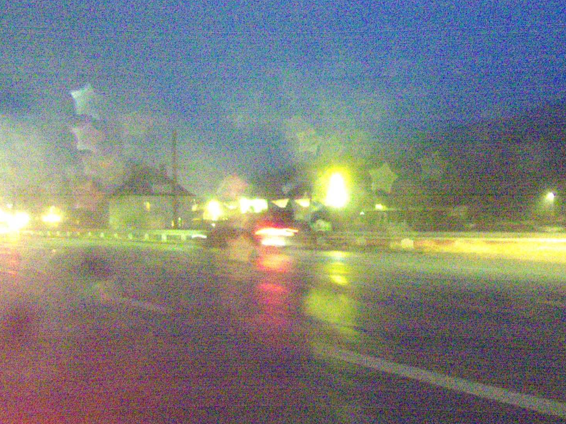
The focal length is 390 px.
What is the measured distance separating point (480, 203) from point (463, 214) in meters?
16.1

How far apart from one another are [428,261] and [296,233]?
197 inches

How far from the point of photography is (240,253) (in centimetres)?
1581

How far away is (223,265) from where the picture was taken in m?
11.9

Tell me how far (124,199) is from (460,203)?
59.0 m

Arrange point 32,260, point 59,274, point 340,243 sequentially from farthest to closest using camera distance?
point 340,243 > point 32,260 > point 59,274

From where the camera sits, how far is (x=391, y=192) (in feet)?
186

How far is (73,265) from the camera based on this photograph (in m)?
12.4

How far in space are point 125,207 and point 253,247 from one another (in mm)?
66568

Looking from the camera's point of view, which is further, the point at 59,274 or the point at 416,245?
the point at 416,245

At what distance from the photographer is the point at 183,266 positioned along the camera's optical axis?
1170 cm

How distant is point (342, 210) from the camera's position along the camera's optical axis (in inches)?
2181

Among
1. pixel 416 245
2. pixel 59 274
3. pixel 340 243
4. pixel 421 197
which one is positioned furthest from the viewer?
pixel 421 197

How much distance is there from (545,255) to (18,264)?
56.8 ft

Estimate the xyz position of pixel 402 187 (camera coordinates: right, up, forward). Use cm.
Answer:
(1770, 362, 5856)

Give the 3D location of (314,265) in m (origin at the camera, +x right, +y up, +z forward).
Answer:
(0.94, -1.53, 11.54)

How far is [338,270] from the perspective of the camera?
10363mm

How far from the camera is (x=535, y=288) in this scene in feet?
24.0

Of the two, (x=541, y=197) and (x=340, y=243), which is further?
(x=541, y=197)

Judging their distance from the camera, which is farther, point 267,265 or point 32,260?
point 32,260

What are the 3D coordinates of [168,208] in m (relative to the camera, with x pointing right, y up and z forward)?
(-23.29, 0.69, 77.78)

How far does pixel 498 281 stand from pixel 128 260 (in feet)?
37.4

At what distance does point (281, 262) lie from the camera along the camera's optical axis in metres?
12.4
